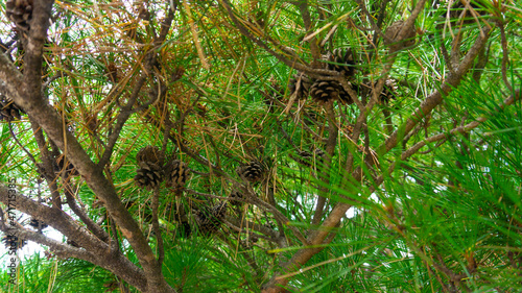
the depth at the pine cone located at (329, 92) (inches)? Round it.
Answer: Approx. 23 inches
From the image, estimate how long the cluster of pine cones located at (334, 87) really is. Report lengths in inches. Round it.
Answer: Approx. 5 inches
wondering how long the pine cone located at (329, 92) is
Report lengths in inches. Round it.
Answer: Approx. 2 inches
